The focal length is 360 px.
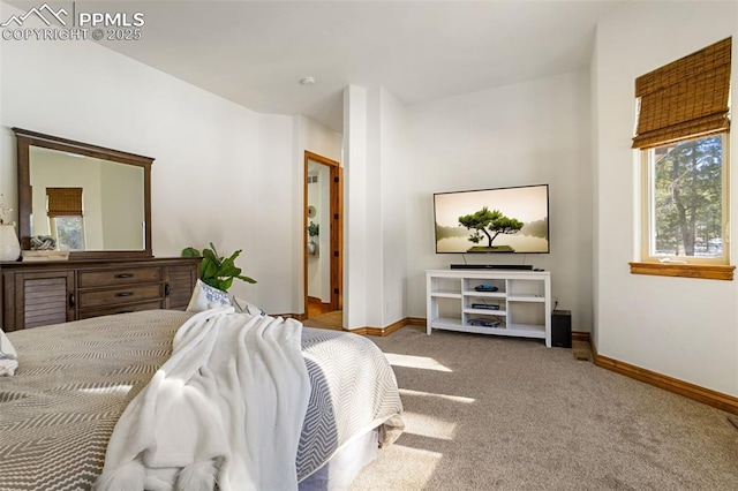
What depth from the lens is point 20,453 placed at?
25.7 inches

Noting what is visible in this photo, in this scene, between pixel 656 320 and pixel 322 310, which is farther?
pixel 322 310

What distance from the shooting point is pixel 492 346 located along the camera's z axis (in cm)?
368

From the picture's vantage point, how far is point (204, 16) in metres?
2.87

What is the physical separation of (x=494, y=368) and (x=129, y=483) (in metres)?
2.82

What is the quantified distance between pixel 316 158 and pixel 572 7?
3.53 meters

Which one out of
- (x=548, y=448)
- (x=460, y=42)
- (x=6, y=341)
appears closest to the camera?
(x=6, y=341)

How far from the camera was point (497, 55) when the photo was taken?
356 cm

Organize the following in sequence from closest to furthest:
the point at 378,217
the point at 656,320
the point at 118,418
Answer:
the point at 118,418, the point at 656,320, the point at 378,217

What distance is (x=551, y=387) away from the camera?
2.54 meters

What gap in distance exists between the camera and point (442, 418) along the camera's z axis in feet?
6.79

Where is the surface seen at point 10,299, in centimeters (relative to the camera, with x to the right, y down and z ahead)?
(-233, 35, 235)

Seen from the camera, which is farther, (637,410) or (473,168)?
(473,168)

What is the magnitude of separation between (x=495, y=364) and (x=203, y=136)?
3.94 metres

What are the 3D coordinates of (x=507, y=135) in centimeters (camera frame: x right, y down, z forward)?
(163, -129, 424)

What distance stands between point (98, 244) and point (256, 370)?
296 cm

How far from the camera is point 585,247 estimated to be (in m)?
3.84

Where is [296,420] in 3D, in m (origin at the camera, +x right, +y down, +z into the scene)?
(-0.21, 0.51, 1.06)

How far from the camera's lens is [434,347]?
143 inches

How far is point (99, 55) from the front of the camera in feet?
10.6

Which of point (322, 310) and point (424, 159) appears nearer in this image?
point (424, 159)

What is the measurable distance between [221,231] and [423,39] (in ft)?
10.1

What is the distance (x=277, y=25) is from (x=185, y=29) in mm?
779
